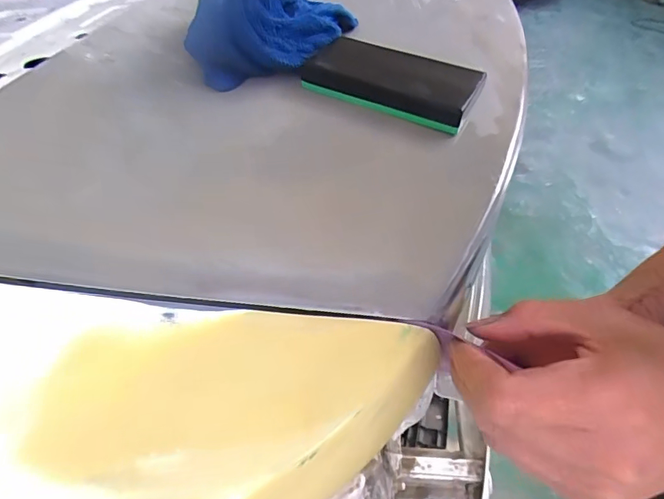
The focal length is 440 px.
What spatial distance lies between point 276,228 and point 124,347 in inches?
4.13

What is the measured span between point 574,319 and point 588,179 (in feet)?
6.513

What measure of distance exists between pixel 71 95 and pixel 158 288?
0.580ft

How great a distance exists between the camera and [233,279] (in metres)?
0.244

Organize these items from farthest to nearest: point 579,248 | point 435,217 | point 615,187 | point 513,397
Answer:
1. point 615,187
2. point 579,248
3. point 435,217
4. point 513,397

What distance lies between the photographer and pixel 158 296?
0.773ft

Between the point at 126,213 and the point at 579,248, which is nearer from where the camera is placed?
the point at 126,213

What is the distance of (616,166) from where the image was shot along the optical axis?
2064 mm

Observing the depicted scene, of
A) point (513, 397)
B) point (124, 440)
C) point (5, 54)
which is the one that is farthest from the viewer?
point (5, 54)

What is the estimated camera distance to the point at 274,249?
25.9 centimetres

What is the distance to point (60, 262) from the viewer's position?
0.239m

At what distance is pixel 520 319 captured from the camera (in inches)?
9.03

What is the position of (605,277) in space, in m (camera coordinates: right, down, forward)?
(0.959, 0.098, 1.567)

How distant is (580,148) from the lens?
205.9 cm

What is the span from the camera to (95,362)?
0.217m

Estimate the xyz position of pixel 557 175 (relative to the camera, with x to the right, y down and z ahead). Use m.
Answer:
(0.959, -0.317, 1.893)

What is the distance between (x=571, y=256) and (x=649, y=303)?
1506 millimetres

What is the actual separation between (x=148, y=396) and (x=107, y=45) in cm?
30.4

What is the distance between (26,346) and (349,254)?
17.3cm

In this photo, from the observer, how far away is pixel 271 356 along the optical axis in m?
0.224

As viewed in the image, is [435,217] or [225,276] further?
[435,217]

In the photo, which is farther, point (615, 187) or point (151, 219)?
point (615, 187)

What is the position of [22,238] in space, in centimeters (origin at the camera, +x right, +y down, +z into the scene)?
(-17.0, -0.6, 24.3)
